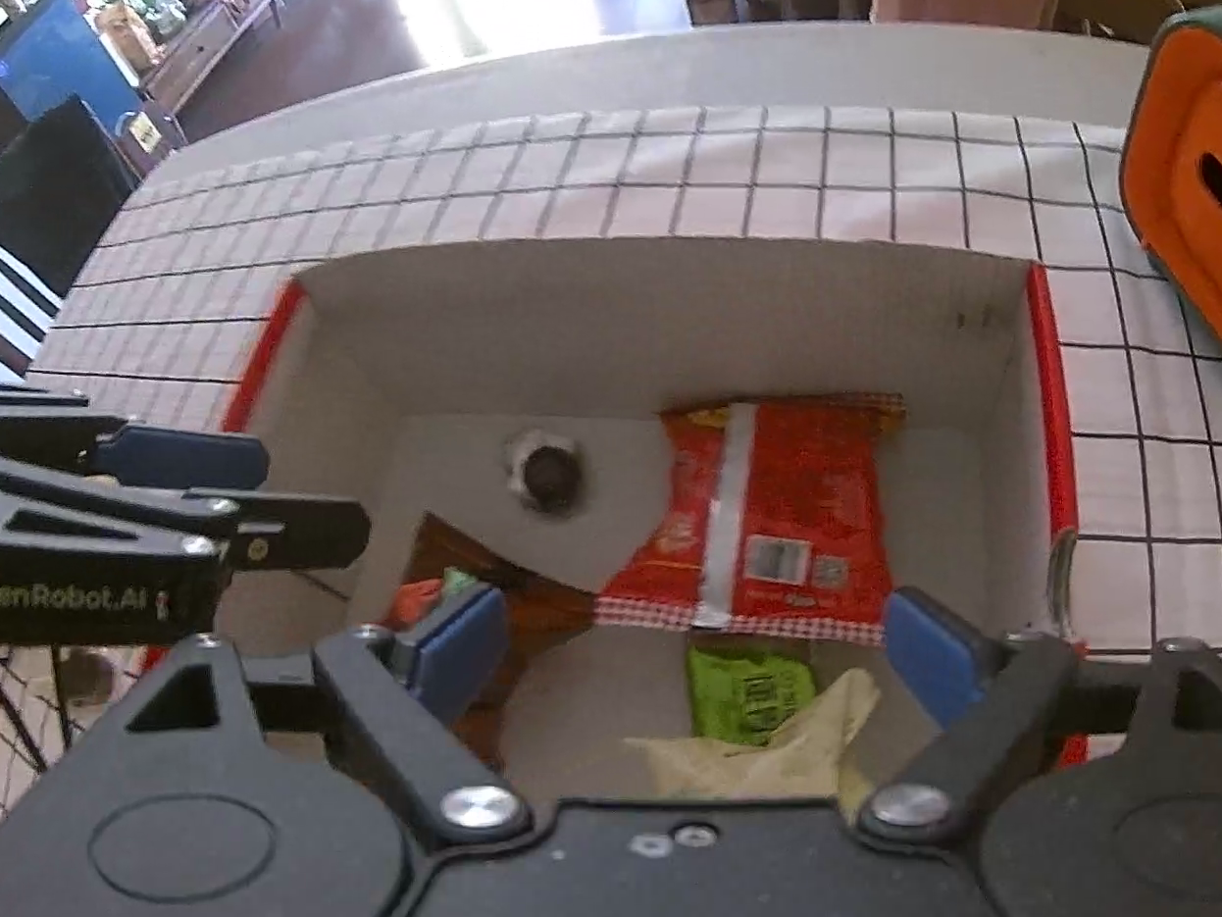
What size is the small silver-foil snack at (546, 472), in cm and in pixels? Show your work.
True size ≈ 3.7 cm
Edges: (546, 433), (546, 518)
Size in pixels = 518 - 433 = 85 px
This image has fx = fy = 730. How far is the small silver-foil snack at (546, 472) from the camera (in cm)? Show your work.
Depth = focal length × true size / size in pixels = 730 × 3.7 / 85 = 31.8 cm
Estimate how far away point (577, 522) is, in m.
0.299
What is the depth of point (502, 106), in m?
0.463
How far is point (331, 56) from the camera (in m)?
2.275
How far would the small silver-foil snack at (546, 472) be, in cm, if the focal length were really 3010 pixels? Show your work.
Depth = focal length × true size / size in pixels = 3010 × 3.7 / 85 = 131.0 cm
